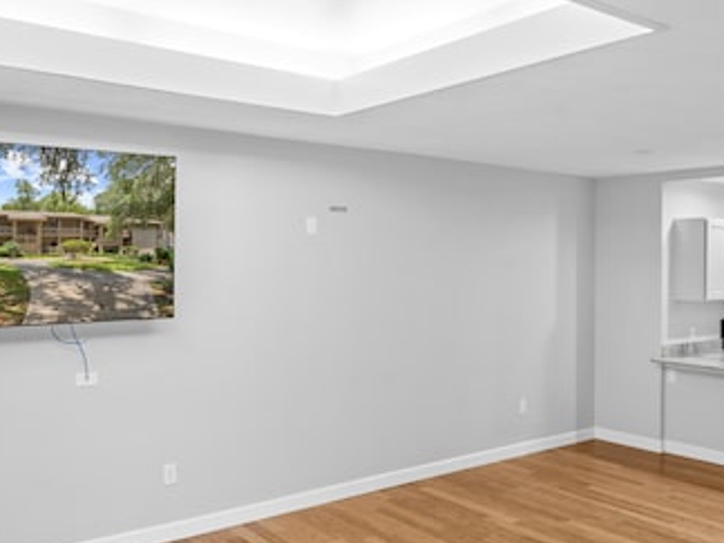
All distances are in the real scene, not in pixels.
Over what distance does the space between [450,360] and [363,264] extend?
44.4 inches

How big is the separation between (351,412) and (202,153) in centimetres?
204

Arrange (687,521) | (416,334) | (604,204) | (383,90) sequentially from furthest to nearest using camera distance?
1. (604,204)
2. (416,334)
3. (687,521)
4. (383,90)

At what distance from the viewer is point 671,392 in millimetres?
6358

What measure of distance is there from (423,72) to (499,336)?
3059 mm

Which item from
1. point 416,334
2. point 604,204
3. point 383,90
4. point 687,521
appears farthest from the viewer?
point 604,204

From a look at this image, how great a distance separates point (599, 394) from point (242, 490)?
3.65m

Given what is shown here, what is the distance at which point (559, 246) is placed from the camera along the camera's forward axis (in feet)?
21.7

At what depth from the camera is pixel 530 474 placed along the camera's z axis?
5746 mm

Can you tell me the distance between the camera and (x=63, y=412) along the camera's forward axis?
414cm

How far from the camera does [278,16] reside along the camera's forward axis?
12.0ft

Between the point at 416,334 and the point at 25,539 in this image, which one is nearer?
the point at 25,539

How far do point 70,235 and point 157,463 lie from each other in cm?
142

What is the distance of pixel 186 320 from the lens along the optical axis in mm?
4564

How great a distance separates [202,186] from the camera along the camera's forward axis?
15.1ft

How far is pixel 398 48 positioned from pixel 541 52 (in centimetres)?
112

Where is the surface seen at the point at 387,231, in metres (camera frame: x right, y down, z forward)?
(0.19, -0.29, 5.44)

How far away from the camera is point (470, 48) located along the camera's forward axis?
3354 mm

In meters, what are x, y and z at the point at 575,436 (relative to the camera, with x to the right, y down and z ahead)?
(1.94, 1.50, 6.74)

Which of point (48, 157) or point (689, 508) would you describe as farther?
point (689, 508)

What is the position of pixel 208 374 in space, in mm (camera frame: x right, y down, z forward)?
(-927, 627, 4645)

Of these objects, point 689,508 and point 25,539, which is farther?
point 689,508

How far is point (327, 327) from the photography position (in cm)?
515
